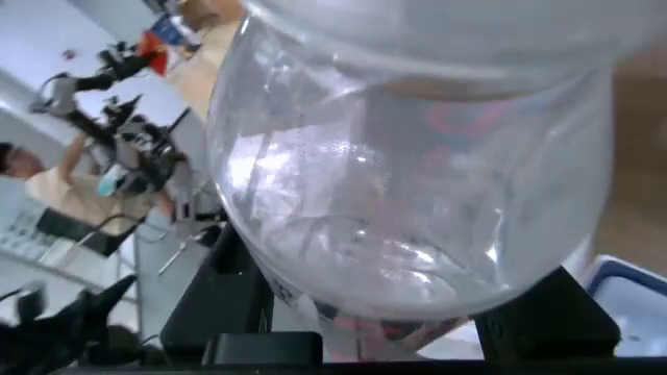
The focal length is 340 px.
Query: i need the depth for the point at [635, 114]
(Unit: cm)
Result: 46.2 centimeters
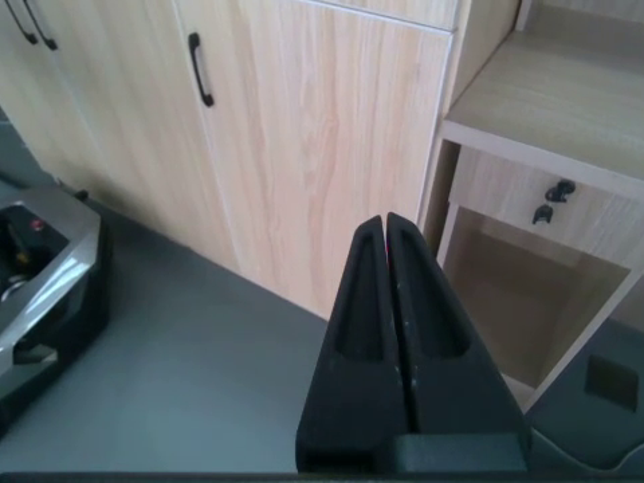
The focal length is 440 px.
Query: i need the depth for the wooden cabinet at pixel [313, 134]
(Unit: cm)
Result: 71.7 centimeters
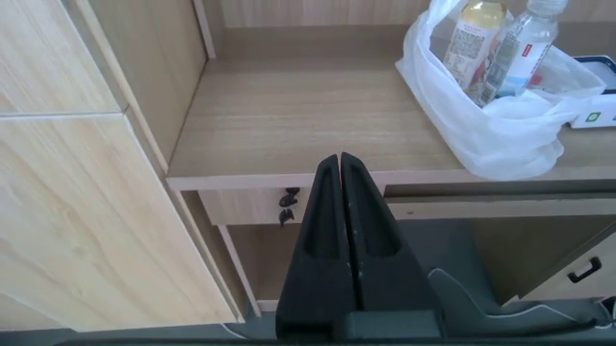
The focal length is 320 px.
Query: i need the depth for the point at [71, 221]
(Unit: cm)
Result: 50.3 centimeters
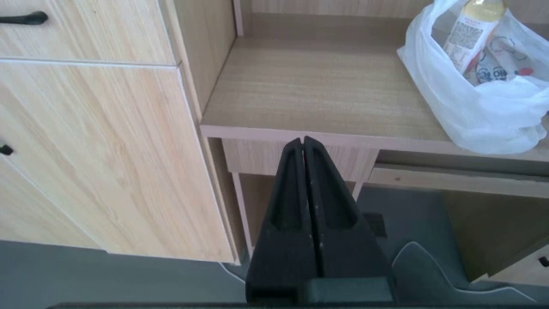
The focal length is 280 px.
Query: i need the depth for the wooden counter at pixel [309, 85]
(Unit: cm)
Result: 57.2 centimeters
